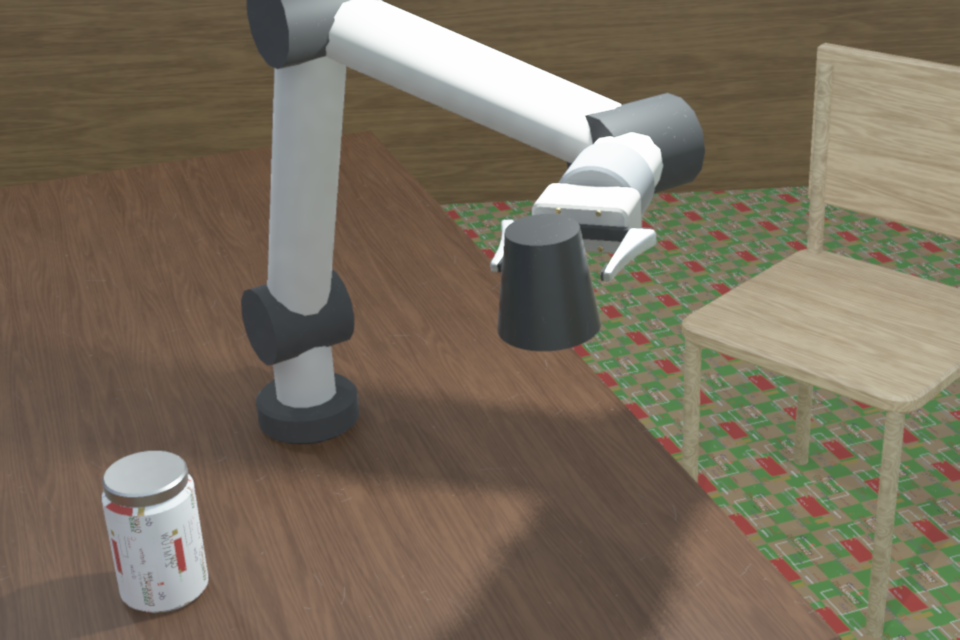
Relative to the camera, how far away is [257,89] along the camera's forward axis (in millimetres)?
4009

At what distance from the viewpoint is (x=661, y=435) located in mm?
2963

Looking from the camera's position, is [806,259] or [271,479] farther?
[806,259]

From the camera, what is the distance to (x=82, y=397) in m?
1.676

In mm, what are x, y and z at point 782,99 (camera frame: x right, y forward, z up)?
(865, 4061, 631)

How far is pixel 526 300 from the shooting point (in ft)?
3.461

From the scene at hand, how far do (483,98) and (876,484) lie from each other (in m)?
1.759

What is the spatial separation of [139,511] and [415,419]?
418 millimetres

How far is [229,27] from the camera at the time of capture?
12.888ft

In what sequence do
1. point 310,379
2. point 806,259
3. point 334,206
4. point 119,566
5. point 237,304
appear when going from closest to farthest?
1. point 119,566
2. point 334,206
3. point 310,379
4. point 237,304
5. point 806,259

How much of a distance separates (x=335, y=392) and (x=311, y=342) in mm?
89

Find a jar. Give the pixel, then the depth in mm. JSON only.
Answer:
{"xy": [154, 531], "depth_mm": 1257}

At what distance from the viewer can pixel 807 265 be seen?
2.592 metres

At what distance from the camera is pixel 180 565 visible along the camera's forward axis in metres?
1.284

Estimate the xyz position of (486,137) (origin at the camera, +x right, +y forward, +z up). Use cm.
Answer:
(1.9, 408.9, 52.6)

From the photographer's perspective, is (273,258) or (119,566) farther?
(273,258)

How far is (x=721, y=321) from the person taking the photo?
2.406m

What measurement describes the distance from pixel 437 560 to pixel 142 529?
0.280 m
